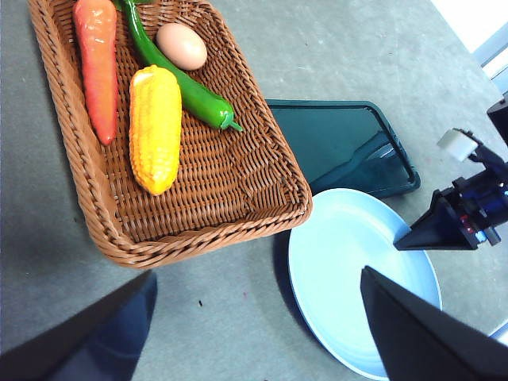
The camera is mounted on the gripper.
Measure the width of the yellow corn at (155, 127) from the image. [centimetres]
4.3 centimetres

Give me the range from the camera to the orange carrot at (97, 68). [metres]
0.323 metres

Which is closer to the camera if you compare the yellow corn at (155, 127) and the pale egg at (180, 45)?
the yellow corn

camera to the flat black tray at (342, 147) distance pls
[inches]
20.0 inches

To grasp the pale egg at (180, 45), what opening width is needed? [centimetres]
4.2 centimetres

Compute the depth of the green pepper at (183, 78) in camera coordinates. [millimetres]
379 millimetres

